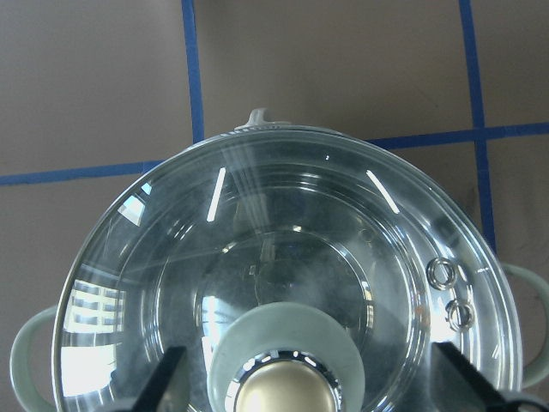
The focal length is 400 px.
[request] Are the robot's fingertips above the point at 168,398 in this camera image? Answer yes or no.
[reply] yes
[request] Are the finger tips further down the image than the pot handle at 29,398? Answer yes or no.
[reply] no
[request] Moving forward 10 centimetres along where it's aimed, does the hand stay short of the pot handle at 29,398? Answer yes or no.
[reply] no
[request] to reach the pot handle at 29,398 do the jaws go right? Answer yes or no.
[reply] no
